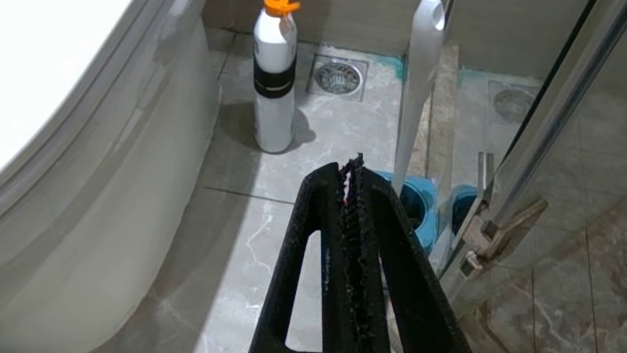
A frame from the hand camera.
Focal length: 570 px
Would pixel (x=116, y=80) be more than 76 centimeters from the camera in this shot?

nope

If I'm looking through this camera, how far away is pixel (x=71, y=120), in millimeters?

around 393 millimeters

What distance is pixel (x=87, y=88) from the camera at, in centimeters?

around 40.3 centimeters

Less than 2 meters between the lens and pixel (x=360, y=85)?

yep

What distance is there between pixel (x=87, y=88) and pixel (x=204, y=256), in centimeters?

around 41.0 centimeters

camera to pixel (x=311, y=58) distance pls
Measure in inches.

around 40.9 inches

